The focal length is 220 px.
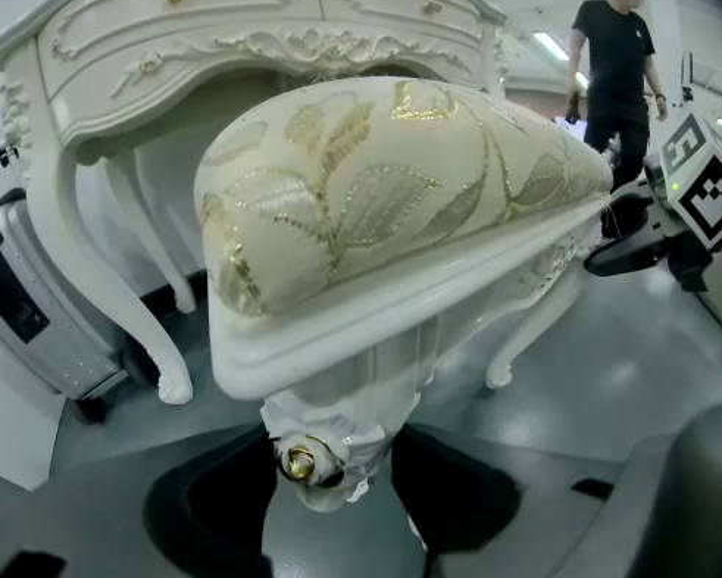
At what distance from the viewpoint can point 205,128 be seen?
0.46 meters

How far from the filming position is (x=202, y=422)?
35.1 cm

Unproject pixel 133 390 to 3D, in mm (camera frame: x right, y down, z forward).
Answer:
(-617, 262, 380)

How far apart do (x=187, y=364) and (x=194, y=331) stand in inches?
4.89

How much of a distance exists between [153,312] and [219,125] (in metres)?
0.66

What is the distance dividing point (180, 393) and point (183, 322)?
331 millimetres

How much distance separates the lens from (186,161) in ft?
1.57

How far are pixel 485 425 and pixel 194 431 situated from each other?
61.6 centimetres

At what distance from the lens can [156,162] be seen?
0.43 meters

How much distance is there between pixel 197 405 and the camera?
38.2cm

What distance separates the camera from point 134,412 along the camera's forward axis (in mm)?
335

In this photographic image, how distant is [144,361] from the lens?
0.37 meters

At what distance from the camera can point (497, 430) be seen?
37.0cm

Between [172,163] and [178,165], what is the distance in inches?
0.69

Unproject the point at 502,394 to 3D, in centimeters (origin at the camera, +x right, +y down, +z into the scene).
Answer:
(32.0, 22.5, 42.4)

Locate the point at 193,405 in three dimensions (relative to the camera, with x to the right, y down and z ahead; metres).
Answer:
(-0.382, 0.261, 0.380)

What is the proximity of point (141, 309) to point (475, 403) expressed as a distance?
27.13 inches

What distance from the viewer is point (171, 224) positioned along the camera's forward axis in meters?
0.54
